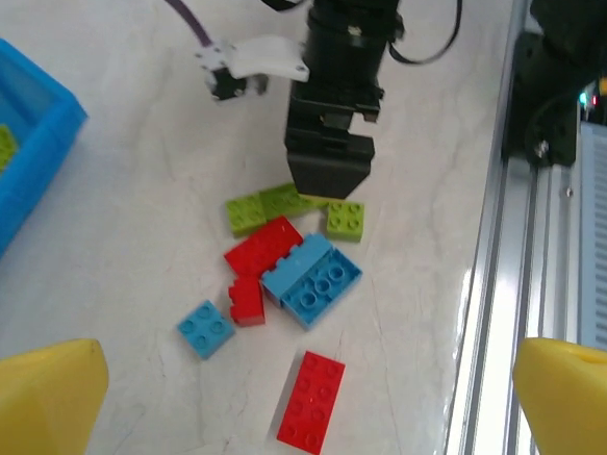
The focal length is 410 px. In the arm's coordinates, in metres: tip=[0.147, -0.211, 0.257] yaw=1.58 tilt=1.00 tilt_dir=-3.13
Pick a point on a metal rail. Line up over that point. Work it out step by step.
Metal rail: pixel (521, 269)
Spot straight below the gripper: (310, 422)
Gap right in the picture ~ 0.189 m
Gap up in the picture ~ 0.119 m
Picture right, in the arm's axes = (cos(yaw), sin(yaw)) = (cos(1.58), sin(1.58)) = (-0.009, 1.000)
Picture up, in the arm's axes = (-sin(yaw), cos(yaw)) = (-1.000, -0.009)
Move = gap right * picture right + gap up * picture up = 0.189 * (-0.009, 1.000) + 0.119 * (-1.000, -0.009) = (-0.121, 0.188) m
New position = tip + move = (0.147, -0.211) + (-0.121, 0.188) = (0.026, -0.023) m
Length of the move = sqrt((-0.121)**2 + 0.188**2) = 0.224 m
Already lined up (within 0.02 m)? 0.224 >= 0.02, so no
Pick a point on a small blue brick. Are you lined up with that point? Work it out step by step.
Small blue brick: pixel (205, 328)
Spot straight below the gripper: (310, 422)
Gap right in the picture ~ -0.080 m
Gap up in the picture ~ 0.066 m
Picture right, in the arm's axes = (cos(yaw), sin(yaw)) = (cos(1.58), sin(1.58)) = (-0.009, 1.000)
Picture up, in the arm's axes = (-sin(yaw), cos(yaw)) = (-1.000, -0.009)
Move = gap right * picture right + gap up * picture up = -0.080 * (-0.009, 1.000) + 0.066 * (-1.000, -0.009) = (-0.065, -0.081) m
New position = tip + move = (0.147, -0.211) + (-0.065, -0.081) = (0.082, -0.292) m
Length of the move = sqrt((-0.065)**2 + (-0.081)**2) = 0.104 m
Lined up (within 0.02 m)? 0.104 >= 0.02, so no
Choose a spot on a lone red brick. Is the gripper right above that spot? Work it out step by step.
Lone red brick: pixel (312, 398)
Spot straight below the gripper: (310, 422)
Gap right in the picture ~ 0.002 m
Gap up in the picture ~ 0.015 m
Picture right, in the arm's axes = (cos(yaw), sin(yaw)) = (cos(1.58), sin(1.58)) = (-0.009, 1.000)
Picture up, in the arm's axes = (-sin(yaw), cos(yaw)) = (-1.000, -0.009)
Move = gap right * picture right + gap up * picture up = 0.002 * (-0.009, 1.000) + 0.015 * (-1.000, -0.009) = (-0.015, 0.002) m
New position = tip + move = (0.147, -0.211) + (-0.015, 0.002) = (0.132, -0.209) m
Length of the move = sqrt((-0.015)**2 + 0.002**2) = 0.015 m
Lined up (within 0.02 m)? 0.015 < 0.02, so yes
